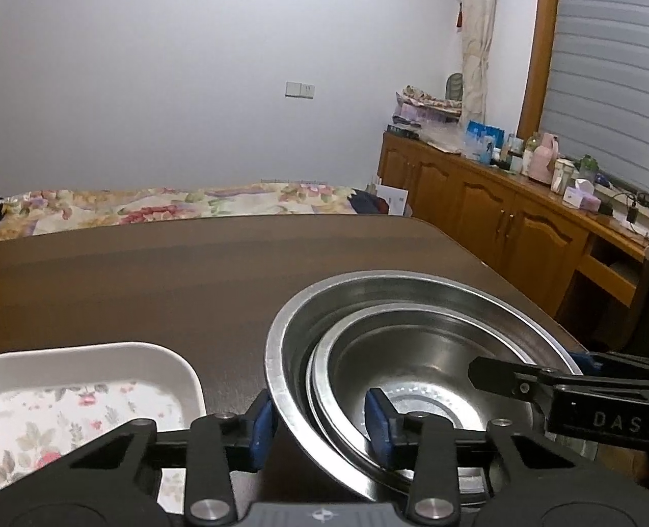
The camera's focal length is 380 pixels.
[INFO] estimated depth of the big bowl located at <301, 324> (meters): 0.19
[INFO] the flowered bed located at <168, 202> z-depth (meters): 1.28
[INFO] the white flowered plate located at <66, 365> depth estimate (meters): 0.17
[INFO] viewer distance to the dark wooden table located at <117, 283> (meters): 0.29
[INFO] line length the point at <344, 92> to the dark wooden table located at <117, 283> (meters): 2.19
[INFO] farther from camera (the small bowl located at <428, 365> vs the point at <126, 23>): point at <126, 23>
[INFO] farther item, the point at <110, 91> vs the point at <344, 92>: point at <344, 92>
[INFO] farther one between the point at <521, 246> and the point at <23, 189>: point at <23, 189>
